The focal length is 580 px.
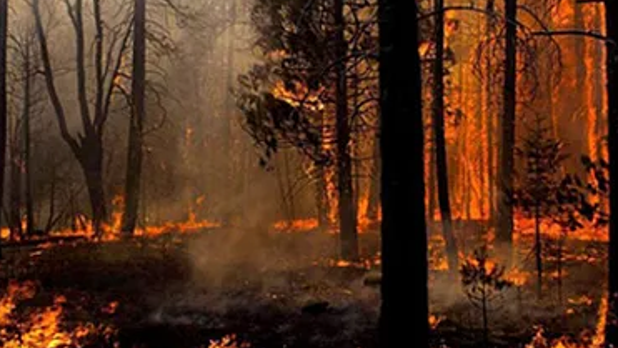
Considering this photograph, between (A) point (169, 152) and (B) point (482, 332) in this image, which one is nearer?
(B) point (482, 332)

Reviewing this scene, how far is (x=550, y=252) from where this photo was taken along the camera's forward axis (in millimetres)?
13572

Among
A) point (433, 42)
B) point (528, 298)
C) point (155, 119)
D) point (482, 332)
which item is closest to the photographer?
point (482, 332)

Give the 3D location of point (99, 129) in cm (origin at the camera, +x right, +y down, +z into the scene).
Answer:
(-880, -190, 2463)

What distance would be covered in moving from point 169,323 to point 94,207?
12745mm

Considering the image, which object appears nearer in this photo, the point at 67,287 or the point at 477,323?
the point at 477,323

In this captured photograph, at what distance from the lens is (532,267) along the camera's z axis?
15.2 metres

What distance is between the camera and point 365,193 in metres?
36.6

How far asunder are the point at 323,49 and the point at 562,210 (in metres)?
7.84

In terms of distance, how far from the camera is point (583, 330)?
9.89 metres

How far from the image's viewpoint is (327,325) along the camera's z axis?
11224 mm

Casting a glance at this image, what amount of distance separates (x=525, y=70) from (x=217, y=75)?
1352 inches

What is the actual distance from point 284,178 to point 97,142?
1812 cm

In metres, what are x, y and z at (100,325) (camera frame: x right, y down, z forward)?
(-3.88, 2.82, 11.02)

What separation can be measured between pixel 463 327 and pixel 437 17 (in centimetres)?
711

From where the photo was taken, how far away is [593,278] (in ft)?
45.8

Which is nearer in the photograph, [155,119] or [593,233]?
[593,233]

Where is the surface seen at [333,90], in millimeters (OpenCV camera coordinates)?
(744, -2459, 17068)

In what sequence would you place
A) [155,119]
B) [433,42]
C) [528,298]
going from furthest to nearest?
[155,119], [433,42], [528,298]

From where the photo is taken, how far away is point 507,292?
43.0 ft

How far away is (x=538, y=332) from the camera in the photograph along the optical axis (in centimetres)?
999

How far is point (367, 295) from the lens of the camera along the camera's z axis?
1327 centimetres

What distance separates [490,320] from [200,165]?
104ft
